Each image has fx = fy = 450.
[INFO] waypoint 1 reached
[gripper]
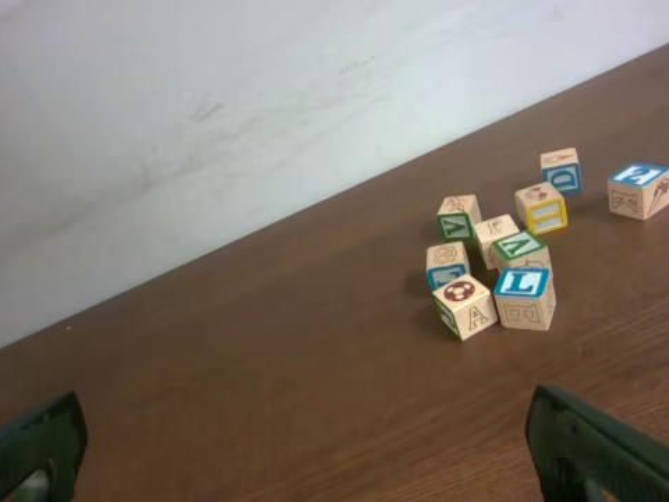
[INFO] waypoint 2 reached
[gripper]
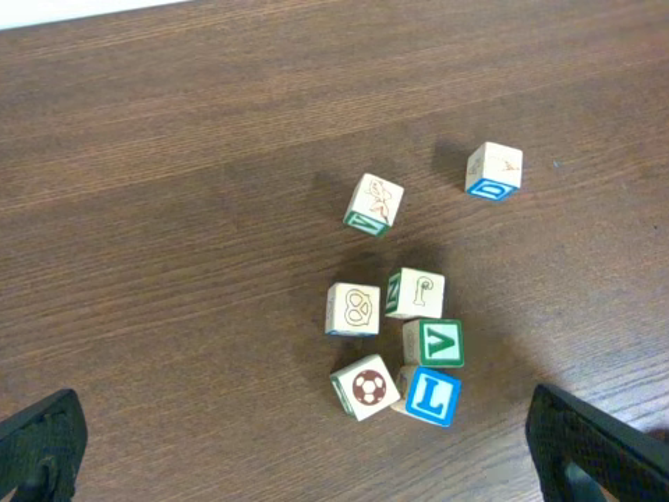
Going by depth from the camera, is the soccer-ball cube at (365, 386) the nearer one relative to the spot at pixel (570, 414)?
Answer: no
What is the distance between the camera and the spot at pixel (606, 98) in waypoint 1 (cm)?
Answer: 56.5 centimeters
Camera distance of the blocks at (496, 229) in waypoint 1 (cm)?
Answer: 37.1 centimeters
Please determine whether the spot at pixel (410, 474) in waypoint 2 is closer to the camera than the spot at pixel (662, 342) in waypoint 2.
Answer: yes
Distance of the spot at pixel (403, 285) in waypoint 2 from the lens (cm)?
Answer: 30.1 centimeters
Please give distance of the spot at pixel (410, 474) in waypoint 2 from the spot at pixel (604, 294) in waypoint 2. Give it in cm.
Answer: 20.7 centimeters
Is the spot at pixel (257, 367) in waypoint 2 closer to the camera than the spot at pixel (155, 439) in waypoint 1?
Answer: yes
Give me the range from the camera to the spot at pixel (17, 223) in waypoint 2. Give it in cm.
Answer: 29.4 centimeters
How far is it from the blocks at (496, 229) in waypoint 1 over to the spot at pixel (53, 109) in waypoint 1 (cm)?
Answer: 51.2 centimeters
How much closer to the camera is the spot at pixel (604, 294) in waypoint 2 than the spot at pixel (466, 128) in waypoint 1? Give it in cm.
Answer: 26.6 centimeters
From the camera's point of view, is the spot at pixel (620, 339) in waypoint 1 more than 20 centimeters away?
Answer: yes
